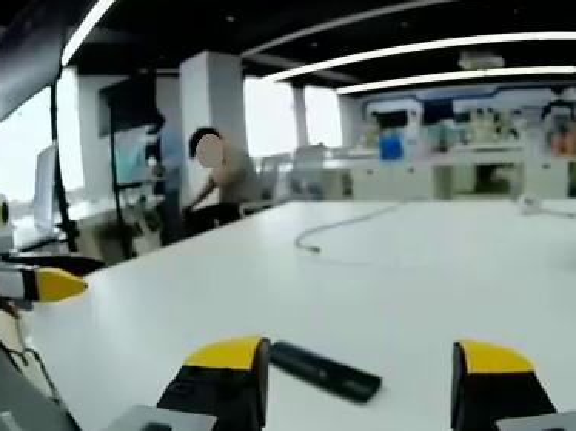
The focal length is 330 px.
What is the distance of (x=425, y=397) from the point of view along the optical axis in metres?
0.27

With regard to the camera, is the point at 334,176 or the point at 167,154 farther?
the point at 334,176

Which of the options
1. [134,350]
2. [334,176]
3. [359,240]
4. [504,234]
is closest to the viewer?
[134,350]

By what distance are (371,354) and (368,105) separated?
5102 mm

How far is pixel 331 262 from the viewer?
0.68 metres

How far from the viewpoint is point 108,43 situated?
279.7 cm

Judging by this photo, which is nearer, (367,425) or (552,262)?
(367,425)

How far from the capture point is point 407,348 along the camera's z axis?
35.2cm

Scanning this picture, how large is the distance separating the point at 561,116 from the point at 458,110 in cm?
237.5

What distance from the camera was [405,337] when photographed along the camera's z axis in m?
0.37

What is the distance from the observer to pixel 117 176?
196.0cm

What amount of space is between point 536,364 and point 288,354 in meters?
0.28

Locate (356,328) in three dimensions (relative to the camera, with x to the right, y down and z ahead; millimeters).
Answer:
(87, 155, 418)

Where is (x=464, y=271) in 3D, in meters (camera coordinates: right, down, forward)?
(0.307, 0.107, 0.512)

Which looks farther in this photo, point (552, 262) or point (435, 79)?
point (435, 79)

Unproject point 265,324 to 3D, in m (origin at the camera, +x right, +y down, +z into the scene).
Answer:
(-0.038, 0.161, 0.469)

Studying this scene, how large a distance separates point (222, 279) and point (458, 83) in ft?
16.91

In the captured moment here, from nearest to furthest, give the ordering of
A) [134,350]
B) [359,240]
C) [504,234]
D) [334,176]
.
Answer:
[134,350], [504,234], [359,240], [334,176]

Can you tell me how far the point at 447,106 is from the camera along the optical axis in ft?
14.80

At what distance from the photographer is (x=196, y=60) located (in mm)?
3614

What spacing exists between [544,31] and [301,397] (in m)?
4.85

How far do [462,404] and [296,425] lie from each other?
0.25 m

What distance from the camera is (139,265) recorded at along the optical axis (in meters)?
0.81
